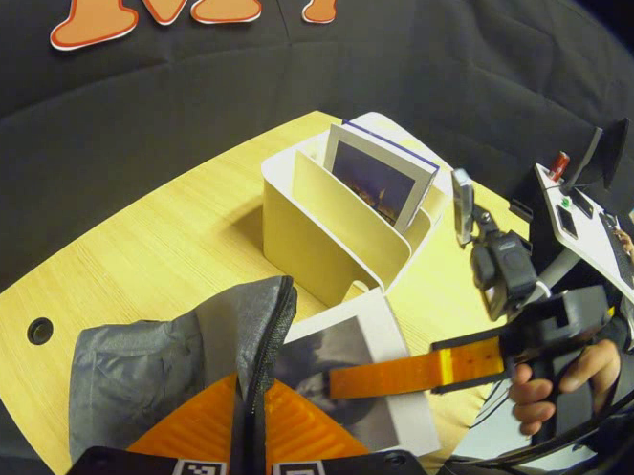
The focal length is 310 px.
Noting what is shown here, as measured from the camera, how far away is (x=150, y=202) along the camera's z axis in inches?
22.00

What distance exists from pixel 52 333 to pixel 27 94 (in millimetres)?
420

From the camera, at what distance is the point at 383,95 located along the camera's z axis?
35.44 inches

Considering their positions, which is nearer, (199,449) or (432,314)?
(199,449)

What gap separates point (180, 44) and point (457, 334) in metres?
0.702

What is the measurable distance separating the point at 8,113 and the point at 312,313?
0.548m

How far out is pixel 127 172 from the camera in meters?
0.473

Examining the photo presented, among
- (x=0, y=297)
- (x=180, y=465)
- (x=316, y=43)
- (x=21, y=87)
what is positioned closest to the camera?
(x=180, y=465)

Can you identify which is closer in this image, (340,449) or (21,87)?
(340,449)

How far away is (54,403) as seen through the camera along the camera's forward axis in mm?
255

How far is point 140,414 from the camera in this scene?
25.5cm

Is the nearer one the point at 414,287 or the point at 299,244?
the point at 299,244

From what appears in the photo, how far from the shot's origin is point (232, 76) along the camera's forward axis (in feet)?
1.686

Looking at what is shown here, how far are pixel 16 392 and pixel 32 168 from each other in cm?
41.0

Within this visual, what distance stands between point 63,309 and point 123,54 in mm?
472

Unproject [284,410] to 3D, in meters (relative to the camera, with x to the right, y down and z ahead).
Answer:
(-0.009, 0.076, 0.101)

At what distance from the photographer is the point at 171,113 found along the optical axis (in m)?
0.460

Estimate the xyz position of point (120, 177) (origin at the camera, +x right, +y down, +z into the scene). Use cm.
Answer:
(-34.9, -13.4, 46.6)

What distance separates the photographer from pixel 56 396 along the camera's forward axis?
0.265 metres

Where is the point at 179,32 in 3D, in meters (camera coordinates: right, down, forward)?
(-0.178, -0.365, 0.332)

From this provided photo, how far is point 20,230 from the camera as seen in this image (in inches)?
12.68

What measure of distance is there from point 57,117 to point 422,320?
2.162 feet

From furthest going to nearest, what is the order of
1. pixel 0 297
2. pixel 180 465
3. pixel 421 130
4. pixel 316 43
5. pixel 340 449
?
pixel 421 130 > pixel 316 43 > pixel 0 297 > pixel 340 449 > pixel 180 465
